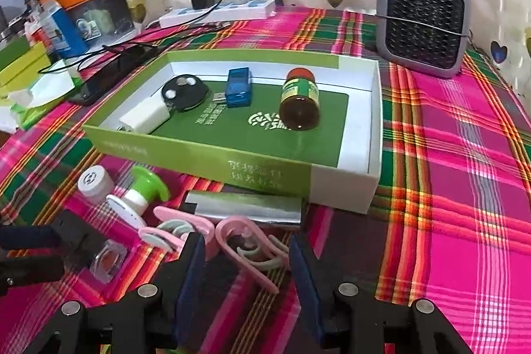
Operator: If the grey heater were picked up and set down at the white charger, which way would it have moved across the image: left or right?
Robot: left
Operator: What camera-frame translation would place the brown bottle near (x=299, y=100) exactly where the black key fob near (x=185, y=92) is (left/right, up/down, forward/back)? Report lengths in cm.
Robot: left by 9.9; up by 2.7; forward by 6.2
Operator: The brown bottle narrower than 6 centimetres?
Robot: yes
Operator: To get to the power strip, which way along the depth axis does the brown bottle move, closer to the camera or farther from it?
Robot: farther
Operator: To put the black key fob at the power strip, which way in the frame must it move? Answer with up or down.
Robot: up
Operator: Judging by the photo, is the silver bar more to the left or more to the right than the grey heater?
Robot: left
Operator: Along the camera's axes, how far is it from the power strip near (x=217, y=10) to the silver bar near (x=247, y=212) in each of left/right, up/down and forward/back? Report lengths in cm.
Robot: right by 5.7; down by 35.0; back by 30.2
